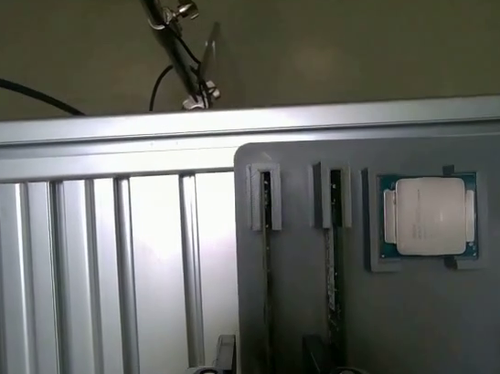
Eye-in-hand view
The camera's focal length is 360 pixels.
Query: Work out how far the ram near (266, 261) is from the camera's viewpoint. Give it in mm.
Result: Approx. 199 mm.
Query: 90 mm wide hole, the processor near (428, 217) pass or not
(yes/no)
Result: Yes.
